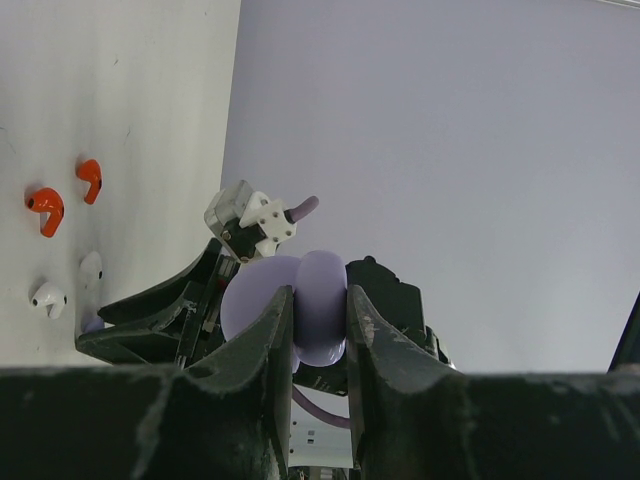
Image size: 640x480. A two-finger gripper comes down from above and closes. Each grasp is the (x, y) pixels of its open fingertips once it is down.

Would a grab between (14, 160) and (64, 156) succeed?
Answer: No

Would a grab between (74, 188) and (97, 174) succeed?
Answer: Yes

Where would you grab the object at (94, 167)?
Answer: [[62, 192], [104, 172]]

